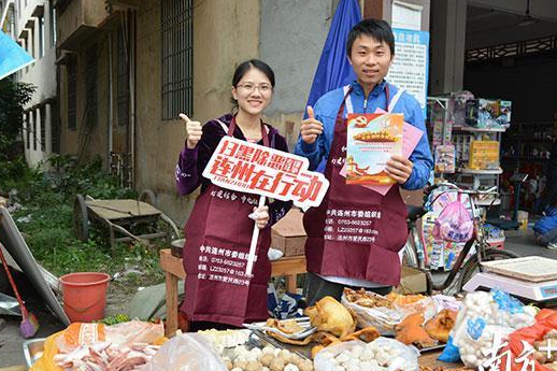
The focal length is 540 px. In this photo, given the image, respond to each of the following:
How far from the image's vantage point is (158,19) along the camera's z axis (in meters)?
10.1

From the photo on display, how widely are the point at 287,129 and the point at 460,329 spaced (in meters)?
4.68

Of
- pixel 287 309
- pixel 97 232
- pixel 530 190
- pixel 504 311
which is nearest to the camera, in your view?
pixel 504 311

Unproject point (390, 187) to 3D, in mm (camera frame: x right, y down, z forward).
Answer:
(518, 10, 2495)

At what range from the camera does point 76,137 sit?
16828 mm

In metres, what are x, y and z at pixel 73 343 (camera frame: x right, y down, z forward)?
(-0.72, 0.55, 1.85)

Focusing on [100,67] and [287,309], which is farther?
[100,67]

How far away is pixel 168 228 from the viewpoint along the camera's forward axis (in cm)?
836

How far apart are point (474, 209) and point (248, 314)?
3.66 meters

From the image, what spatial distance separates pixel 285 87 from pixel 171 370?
5.17 meters

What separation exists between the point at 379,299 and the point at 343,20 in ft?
10.4

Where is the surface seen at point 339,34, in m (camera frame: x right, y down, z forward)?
(0.54, -1.34, 4.83)

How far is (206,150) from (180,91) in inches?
275

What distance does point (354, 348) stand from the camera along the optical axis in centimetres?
192

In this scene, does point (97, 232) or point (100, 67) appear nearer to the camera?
point (97, 232)

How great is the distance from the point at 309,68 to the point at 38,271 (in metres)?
3.57

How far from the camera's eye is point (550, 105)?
1501 cm

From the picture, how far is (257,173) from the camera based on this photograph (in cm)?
246

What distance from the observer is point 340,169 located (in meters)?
2.56

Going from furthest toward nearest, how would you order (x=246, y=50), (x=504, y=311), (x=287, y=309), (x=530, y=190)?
(x=530, y=190), (x=246, y=50), (x=287, y=309), (x=504, y=311)

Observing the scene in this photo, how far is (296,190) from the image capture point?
8.01 feet

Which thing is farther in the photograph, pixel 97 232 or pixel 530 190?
pixel 530 190

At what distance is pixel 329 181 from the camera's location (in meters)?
2.61
